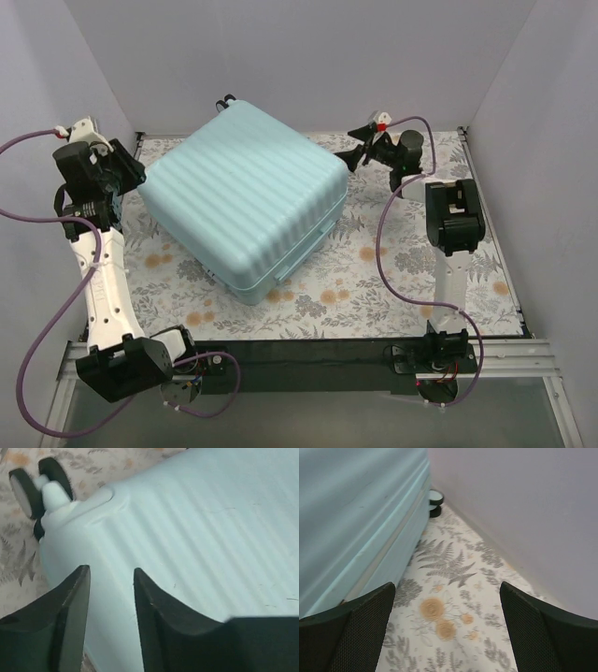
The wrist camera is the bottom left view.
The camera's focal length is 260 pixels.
(1) Report fingertip-to-luggage seen at x=224, y=511 range. (Unit: centimetres) Just the number.
Solution: 17.7
